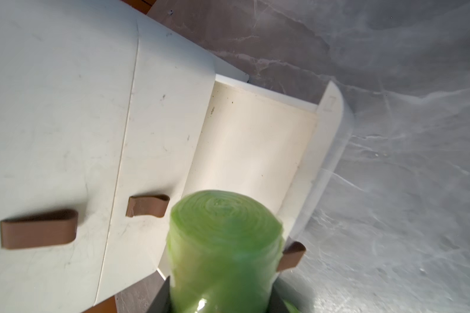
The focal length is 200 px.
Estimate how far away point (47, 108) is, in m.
0.105
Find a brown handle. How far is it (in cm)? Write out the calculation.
Pixel: (50, 228)
Edges: (38, 214), (41, 246)
Size in the image = √((41 − 38)² + (246 − 214)²) = 32 px
Real size ≈ 2.0 cm
Depth = focal length × real size ÷ size in the image = 200 × 2.0 ÷ 32 = 12.5 cm
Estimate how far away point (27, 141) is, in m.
0.105
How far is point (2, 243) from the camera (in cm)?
11.7
